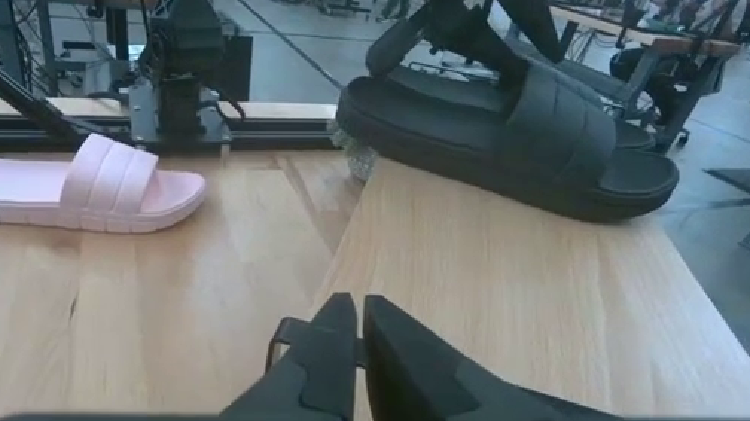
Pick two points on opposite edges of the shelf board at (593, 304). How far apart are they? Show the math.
Actual span ≈ 20.0 cm
Endpoints: (346, 231), (743, 348)
Span in the image = √((743 - 346)² + (348 - 231)²) = 414 px
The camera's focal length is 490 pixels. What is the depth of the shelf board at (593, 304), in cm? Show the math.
Depth = focal length · actual span / span in the image = 490 · 20.0 / 414 = 23.7 cm
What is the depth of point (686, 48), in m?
2.514
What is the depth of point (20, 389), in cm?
31.9
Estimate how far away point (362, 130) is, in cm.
35.5
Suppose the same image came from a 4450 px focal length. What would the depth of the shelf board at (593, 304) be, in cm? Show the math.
Depth = focal length · actual span / span in the image = 4450 · 20.0 / 414 = 215.0 cm
